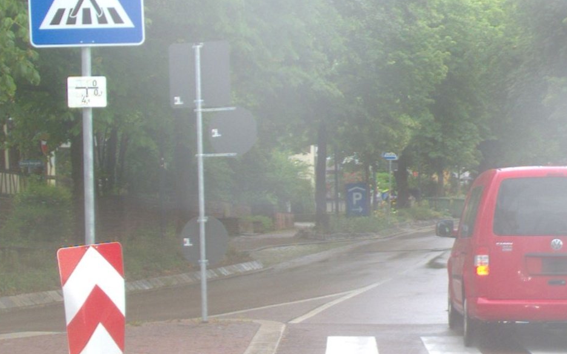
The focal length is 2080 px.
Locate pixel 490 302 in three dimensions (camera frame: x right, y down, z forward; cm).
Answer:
(203, 122, 2022)

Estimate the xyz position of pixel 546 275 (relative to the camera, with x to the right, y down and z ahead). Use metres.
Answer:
(2.53, 0.94, 19.86)

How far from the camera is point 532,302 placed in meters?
19.9

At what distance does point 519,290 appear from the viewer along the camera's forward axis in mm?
19890

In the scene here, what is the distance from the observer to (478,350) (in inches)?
808

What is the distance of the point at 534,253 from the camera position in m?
19.9

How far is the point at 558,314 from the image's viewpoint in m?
19.8

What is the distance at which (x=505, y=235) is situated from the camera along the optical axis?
20.0m

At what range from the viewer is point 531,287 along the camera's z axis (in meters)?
19.9

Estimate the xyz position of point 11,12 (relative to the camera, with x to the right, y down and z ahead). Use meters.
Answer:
(-1.99, -1.20, 15.37)

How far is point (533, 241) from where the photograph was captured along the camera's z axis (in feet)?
65.2

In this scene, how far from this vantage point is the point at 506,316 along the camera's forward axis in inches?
782
